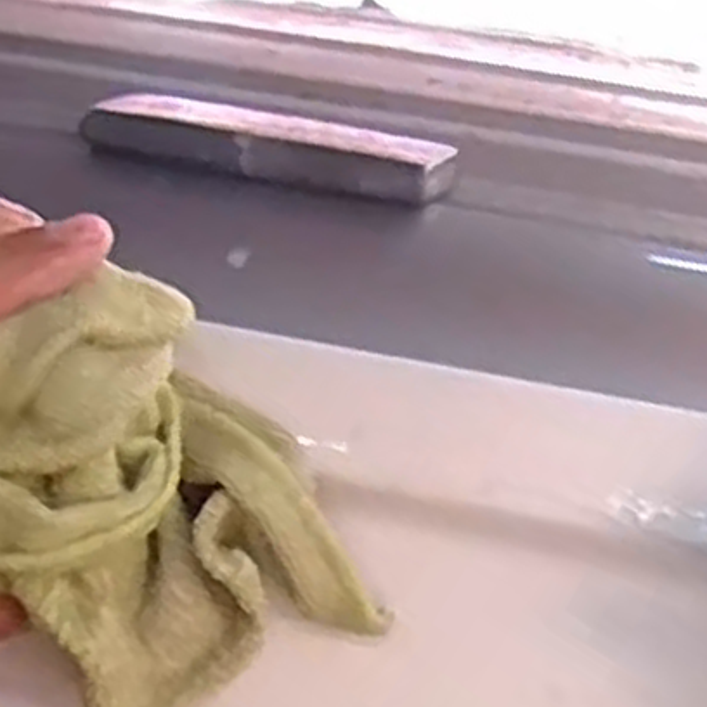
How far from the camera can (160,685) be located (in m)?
0.329

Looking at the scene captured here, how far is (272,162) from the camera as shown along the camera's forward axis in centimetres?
47.7

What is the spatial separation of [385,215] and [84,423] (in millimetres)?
210

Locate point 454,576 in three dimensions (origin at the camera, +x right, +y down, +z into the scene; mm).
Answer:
(25, 55, 319)

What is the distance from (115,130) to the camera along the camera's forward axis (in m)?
0.502

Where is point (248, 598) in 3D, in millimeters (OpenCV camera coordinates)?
(-26, 60, 318)

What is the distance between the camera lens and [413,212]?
48.4cm

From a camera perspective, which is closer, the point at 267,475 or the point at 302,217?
the point at 267,475

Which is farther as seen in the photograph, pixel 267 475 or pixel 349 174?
pixel 349 174

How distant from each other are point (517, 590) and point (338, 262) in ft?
0.596

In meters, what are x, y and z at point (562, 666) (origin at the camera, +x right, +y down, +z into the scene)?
(0.050, 0.075, 0.311)

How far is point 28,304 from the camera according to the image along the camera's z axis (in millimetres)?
303

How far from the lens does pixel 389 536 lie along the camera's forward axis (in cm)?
32.1

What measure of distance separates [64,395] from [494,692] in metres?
0.126

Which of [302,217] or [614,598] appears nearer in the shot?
[614,598]

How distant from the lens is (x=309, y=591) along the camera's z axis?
1.032ft

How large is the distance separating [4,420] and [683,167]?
324 mm

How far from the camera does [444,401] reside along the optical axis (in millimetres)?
322

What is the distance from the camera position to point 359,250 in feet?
1.539

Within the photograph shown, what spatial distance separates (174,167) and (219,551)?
210 mm
